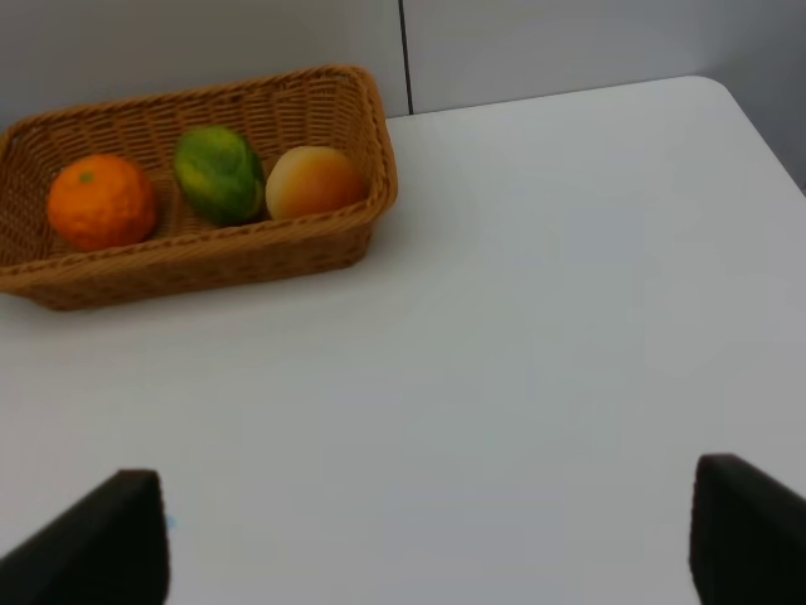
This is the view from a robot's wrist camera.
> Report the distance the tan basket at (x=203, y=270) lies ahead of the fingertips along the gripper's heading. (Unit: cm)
The tan basket at (x=203, y=270): 39.9 cm.
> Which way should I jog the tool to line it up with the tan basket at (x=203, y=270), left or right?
Left, judging by the image.
